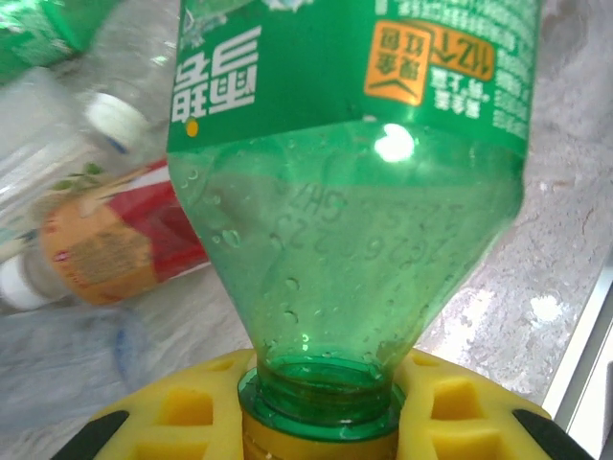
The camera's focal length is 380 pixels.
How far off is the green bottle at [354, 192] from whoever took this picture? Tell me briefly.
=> 49mm.
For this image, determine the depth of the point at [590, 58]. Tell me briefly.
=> Estimated at 280mm.
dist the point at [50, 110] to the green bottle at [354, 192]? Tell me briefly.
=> About 208mm.
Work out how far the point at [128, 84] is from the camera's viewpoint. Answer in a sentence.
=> It's 203mm away.
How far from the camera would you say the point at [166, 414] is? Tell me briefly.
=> Close to 62mm.
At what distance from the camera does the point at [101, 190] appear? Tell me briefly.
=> Close to 175mm.
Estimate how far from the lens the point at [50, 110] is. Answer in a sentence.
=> It's 191mm away.
